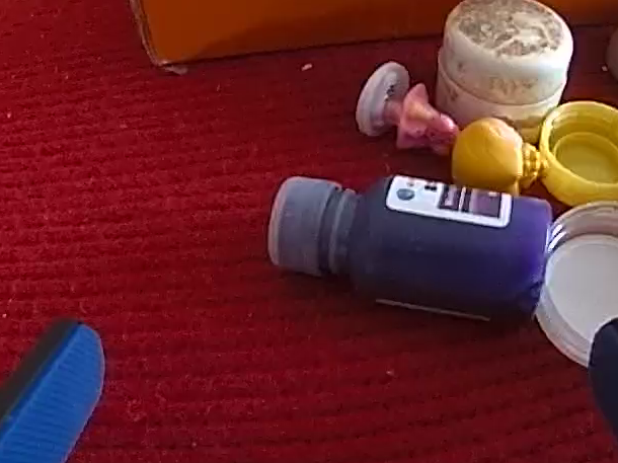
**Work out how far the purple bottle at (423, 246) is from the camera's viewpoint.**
11.7 centimeters

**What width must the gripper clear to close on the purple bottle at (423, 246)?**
2.6 centimeters

